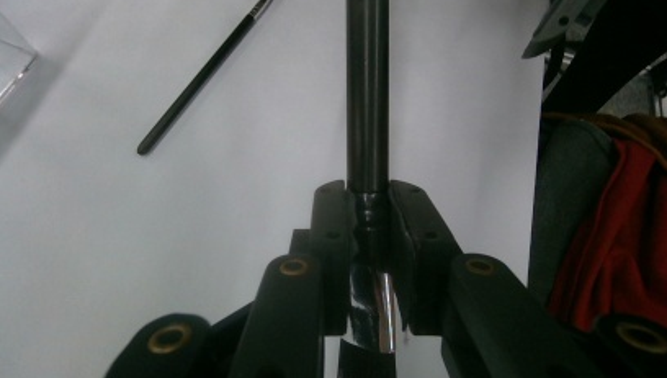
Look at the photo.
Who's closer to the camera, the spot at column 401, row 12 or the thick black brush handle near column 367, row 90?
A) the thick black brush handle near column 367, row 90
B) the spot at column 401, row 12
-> A) the thick black brush handle near column 367, row 90
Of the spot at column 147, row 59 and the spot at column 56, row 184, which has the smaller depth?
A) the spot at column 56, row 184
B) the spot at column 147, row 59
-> A) the spot at column 56, row 184
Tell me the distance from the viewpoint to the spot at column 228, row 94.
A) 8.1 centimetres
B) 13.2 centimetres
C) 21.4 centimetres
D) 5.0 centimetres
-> C) 21.4 centimetres
